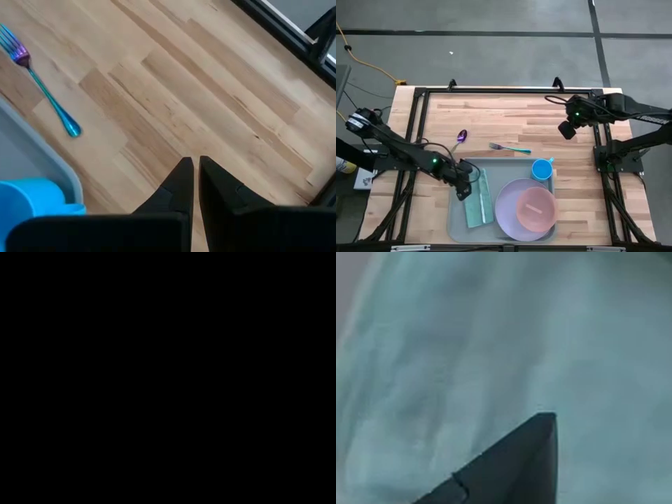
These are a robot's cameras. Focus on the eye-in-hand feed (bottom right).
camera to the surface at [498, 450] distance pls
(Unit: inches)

about 3.5 in

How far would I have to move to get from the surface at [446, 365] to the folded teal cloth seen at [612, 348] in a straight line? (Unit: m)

about 0.044 m

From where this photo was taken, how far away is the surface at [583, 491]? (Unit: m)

about 0.139 m

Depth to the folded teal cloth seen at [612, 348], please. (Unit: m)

about 0.136 m

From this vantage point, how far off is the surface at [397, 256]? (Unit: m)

about 0.127 m

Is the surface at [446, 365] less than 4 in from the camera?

no

